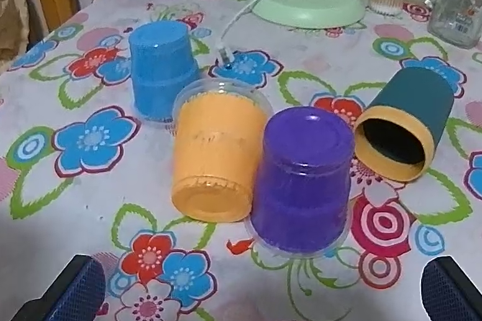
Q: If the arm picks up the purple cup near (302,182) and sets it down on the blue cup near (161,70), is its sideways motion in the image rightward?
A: no
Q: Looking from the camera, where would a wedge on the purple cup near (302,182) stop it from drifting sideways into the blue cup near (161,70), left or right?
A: left
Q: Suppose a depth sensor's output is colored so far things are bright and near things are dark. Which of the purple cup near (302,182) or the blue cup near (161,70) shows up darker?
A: the purple cup
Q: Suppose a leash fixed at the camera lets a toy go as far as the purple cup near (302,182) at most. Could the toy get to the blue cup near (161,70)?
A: no
